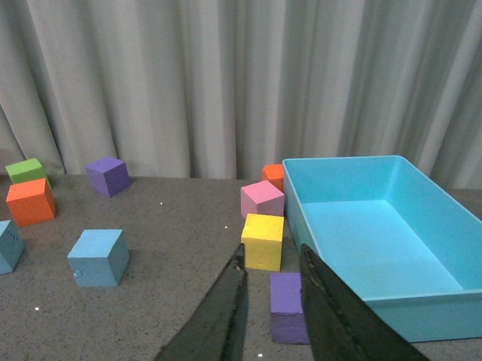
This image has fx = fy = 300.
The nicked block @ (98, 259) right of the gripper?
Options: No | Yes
No
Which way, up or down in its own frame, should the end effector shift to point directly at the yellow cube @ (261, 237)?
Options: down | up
down
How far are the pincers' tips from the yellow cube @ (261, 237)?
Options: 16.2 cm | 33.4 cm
33.4 cm
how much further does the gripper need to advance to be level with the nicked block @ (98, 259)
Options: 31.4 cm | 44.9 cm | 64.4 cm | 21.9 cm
21.9 cm
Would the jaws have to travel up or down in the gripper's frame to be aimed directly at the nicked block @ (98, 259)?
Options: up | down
down
